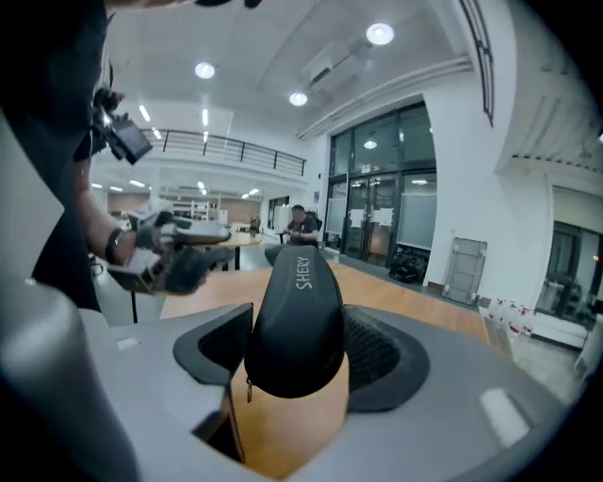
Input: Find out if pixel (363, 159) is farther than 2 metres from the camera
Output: yep
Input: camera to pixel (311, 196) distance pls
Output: It's roughly 513.4 centimetres from the lens.
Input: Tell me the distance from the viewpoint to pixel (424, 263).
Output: Depth: 220.1 centimetres.
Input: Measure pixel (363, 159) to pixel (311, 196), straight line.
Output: Just about 217.9 centimetres.
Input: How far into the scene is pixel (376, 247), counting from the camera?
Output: About 343.9 centimetres from the camera.
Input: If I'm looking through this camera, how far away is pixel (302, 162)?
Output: I'd estimate 525.9 centimetres.
